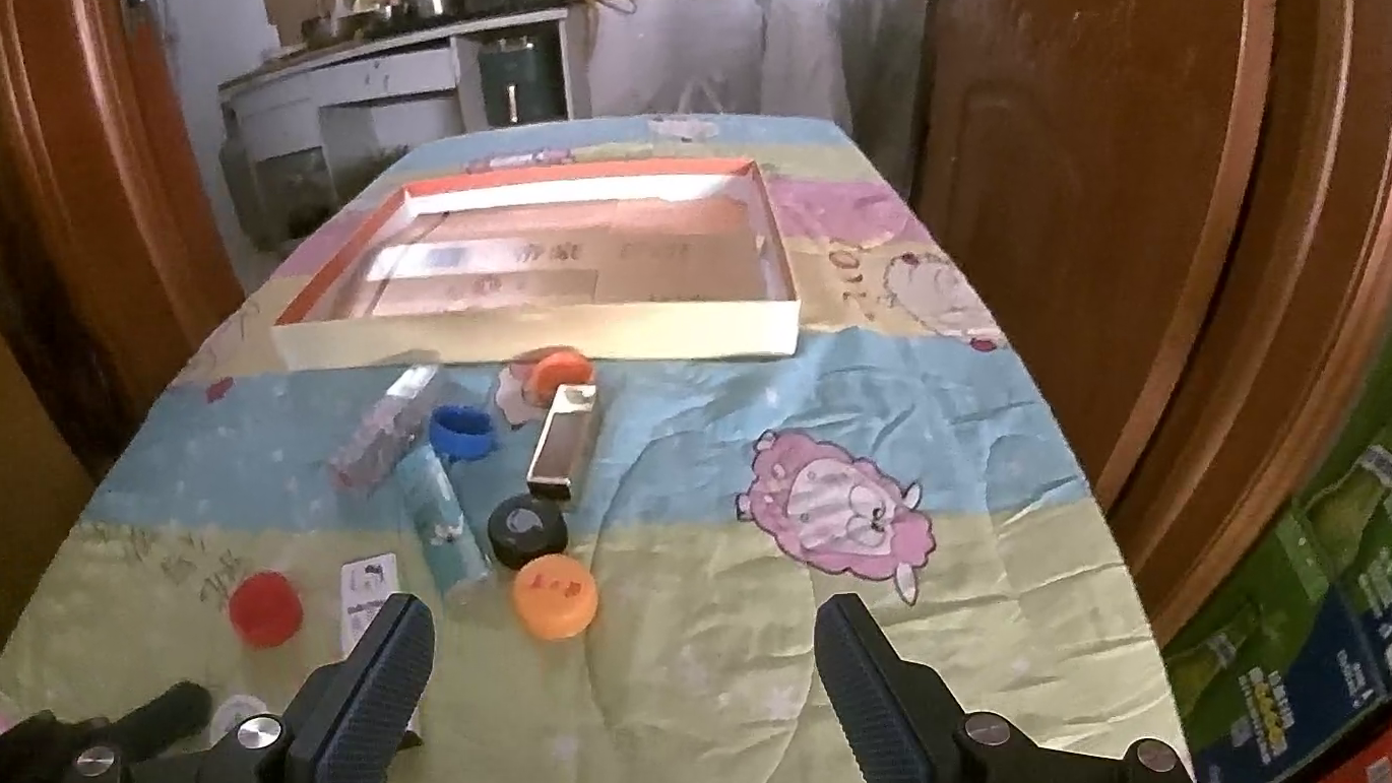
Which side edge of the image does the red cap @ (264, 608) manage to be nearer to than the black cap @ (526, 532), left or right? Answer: left
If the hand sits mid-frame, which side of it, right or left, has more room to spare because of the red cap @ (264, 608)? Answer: right
